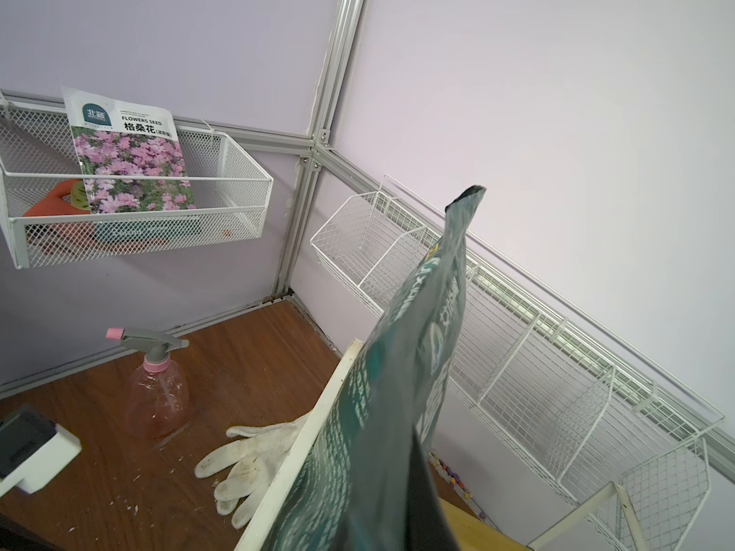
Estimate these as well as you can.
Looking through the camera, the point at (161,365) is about 455 millimeters away.
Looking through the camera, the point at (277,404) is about 613 millimeters away.
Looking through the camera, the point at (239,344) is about 683 millimeters away.
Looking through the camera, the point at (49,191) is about 369 millimeters away.
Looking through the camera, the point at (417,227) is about 550 millimeters away.
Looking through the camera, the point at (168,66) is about 432 millimeters away.
